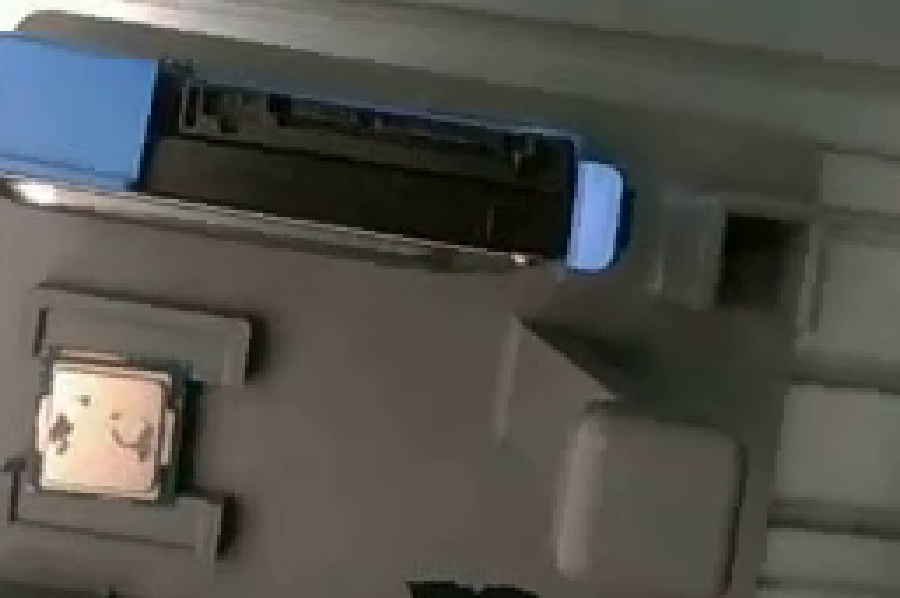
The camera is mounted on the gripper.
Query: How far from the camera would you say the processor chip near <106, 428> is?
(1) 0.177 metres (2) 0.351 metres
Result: (2)
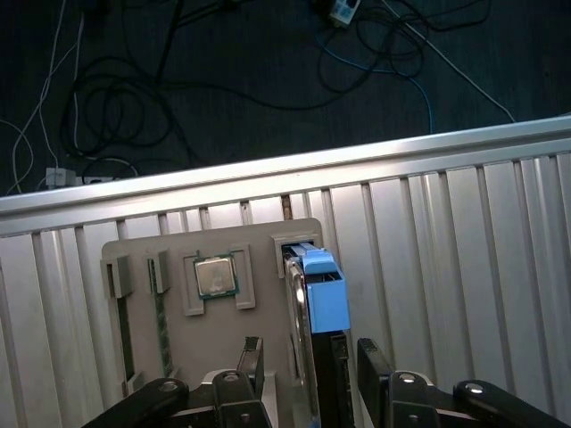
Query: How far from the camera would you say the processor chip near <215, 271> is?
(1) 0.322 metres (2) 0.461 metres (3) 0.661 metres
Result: (1)
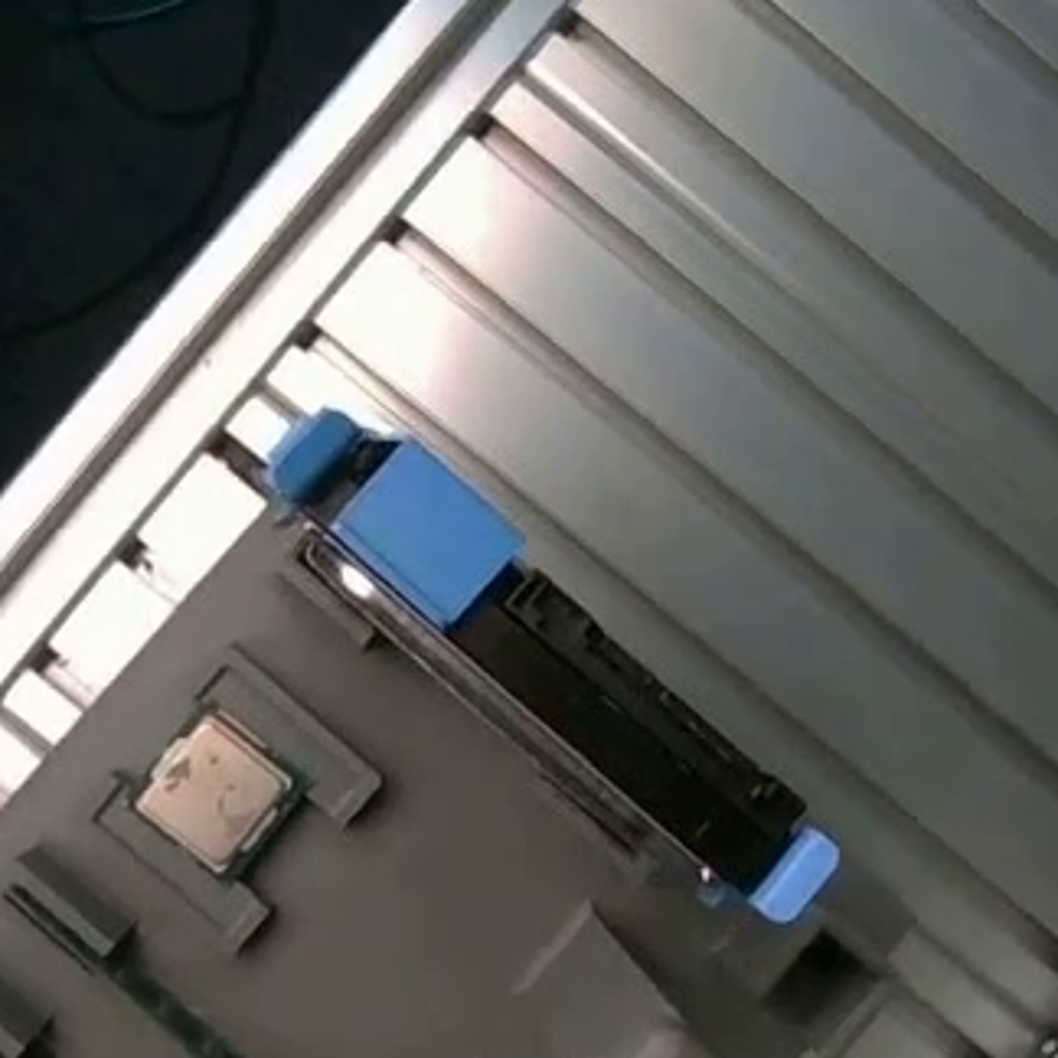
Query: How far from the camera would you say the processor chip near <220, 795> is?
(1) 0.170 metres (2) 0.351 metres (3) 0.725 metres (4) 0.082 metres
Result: (2)
